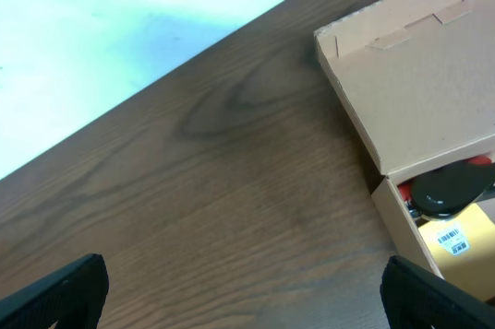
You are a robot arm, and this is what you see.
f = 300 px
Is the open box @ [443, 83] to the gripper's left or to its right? right
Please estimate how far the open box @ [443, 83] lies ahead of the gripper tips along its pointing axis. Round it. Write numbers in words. nineteen centimetres
